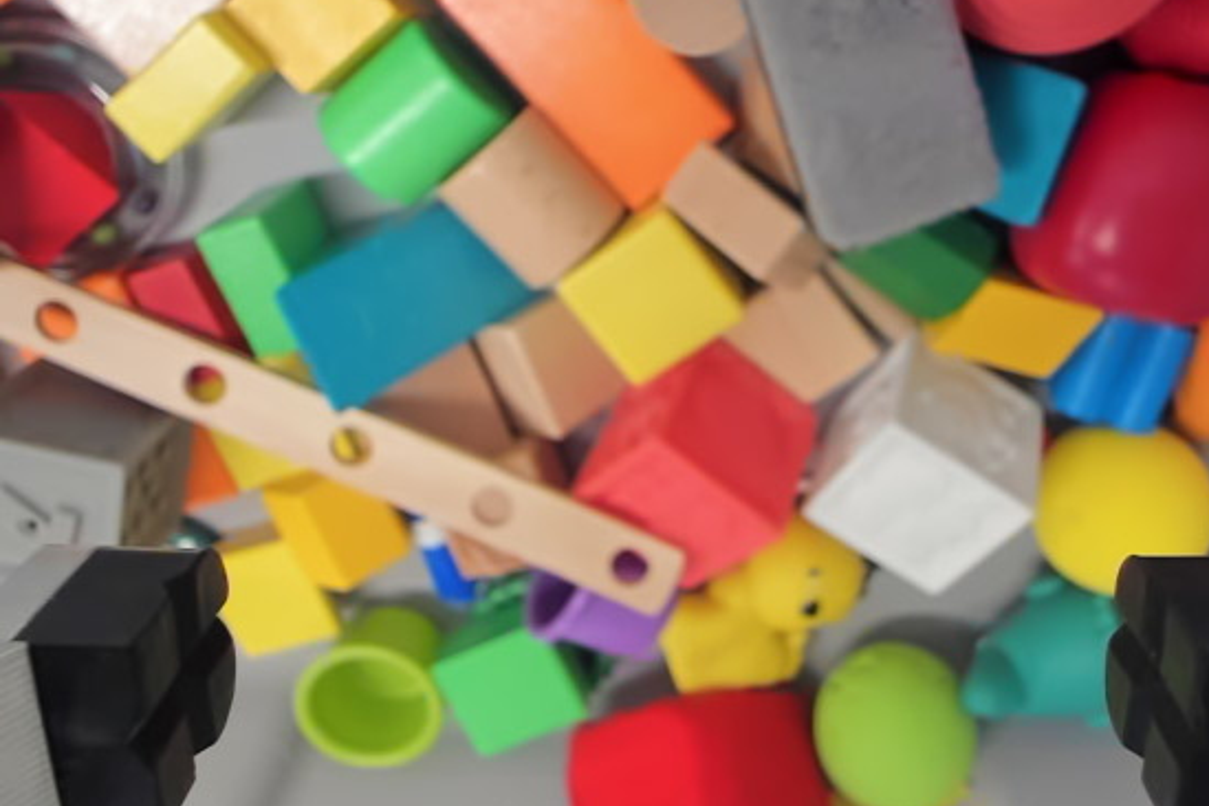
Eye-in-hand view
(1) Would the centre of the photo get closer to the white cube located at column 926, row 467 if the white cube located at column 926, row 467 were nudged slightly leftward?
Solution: yes
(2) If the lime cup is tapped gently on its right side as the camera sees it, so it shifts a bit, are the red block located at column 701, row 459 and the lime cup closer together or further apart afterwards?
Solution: further apart
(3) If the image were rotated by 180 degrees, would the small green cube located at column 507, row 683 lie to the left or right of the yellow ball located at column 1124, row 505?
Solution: right
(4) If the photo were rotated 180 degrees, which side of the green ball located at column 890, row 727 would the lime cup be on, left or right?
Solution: right
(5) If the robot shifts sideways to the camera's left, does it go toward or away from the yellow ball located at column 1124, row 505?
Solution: away from
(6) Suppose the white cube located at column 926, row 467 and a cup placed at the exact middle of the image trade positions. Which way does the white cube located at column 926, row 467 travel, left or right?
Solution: left
